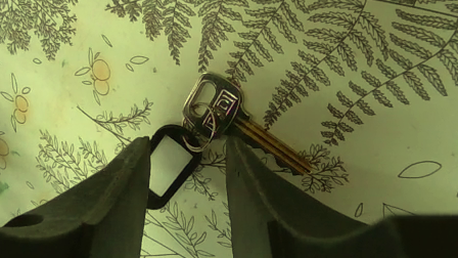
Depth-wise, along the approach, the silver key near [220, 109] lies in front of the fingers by 0.013 metres.
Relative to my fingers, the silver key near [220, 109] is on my right.
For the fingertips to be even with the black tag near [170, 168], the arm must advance 0.005 metres.
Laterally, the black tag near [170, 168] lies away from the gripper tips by 0.007 metres to the left.
